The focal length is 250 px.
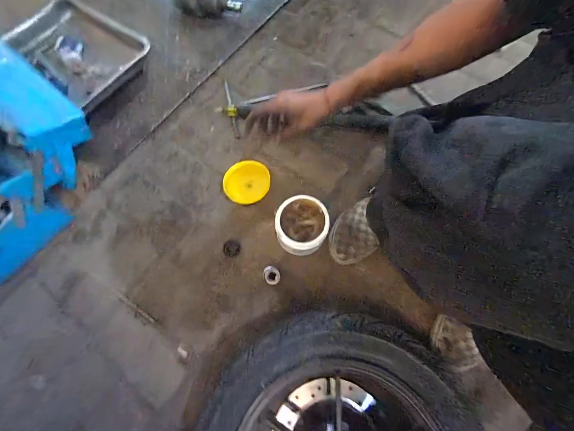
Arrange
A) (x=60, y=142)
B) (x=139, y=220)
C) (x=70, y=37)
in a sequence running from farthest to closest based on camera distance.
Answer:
1. (x=70, y=37)
2. (x=139, y=220)
3. (x=60, y=142)

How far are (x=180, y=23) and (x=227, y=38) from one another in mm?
133

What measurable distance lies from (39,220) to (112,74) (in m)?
0.428

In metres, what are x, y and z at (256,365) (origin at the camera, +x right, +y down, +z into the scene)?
(-0.047, 0.228, 0.378)

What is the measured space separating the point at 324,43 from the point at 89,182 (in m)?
0.715

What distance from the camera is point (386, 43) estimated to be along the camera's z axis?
707mm

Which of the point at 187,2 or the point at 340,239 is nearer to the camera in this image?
the point at 340,239

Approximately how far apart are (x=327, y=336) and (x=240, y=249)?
24.9 centimetres

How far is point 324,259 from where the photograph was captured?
519 mm

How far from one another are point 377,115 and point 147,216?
1.910ft

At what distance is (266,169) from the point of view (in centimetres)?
58.7

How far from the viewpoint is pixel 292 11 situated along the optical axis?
756 mm

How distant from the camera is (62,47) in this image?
68.7 cm

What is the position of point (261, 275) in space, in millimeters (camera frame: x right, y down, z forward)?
(-54, 124, 514)

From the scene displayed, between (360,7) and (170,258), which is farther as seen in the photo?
(360,7)

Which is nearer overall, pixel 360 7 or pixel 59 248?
pixel 59 248

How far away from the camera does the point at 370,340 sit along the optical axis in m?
0.389

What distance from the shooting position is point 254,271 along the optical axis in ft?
1.705

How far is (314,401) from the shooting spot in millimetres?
452

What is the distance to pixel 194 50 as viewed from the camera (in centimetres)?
72.4

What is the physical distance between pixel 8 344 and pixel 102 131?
0.514m

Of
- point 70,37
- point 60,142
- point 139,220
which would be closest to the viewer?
point 60,142

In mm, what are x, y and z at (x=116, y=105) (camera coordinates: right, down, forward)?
(-448, -289, 656)
